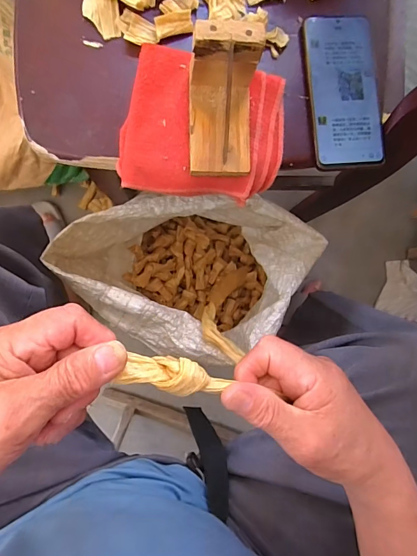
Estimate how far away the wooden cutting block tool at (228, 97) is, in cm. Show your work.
Opposite edges: (230, 19), (217, 176)
True span across the view ≈ 14.4 cm
Span in the image = √((230 − 217)² + (176 − 19)²) = 158 px
Focal length ≈ 360 px
Depth = focal length × true span / span in the image = 360 × 14.4 / 158 = 32.8 cm
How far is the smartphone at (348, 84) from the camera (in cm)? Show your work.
Opposite edges: (335, 17), (351, 167)
True span across the view ≈ 16.2 cm
Span in the image = √((351 − 335)² + (167 − 17)²) = 151 px
Depth = focal length × true span / span in the image = 360 × 16.2 / 151 = 38.6 cm
